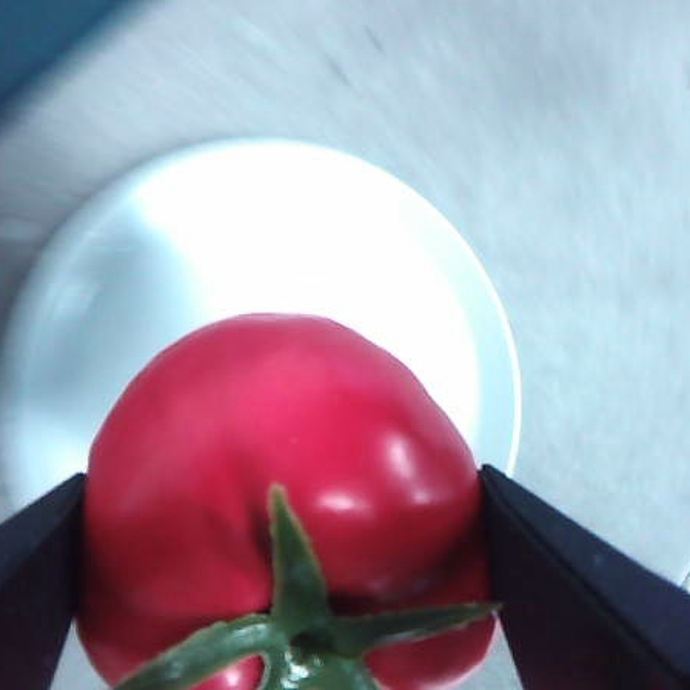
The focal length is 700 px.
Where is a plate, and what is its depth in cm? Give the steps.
Pixel: (222, 228)
Edge pixels: (8, 331), (498, 297)
Size in pixels = sqrt((498 - 8)^2 + (331 - 297)^2) = 491 px
Physical size ≈ 19.0 cm
Distance from the camera = focal length * physical size / size in pixels = 700 * 19.0 / 491 = 27.1 cm
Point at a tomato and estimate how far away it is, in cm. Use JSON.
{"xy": [256, 401], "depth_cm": 11.6}
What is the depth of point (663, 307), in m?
0.323
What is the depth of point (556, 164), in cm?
32.3
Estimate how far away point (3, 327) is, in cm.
25.4
